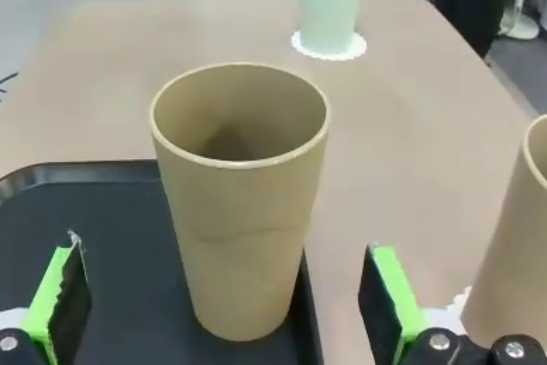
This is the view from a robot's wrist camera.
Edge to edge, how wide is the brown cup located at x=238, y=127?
7.0 cm.
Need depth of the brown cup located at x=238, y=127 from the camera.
28.8 cm.
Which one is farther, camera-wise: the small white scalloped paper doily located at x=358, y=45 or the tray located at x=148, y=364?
The small white scalloped paper doily.
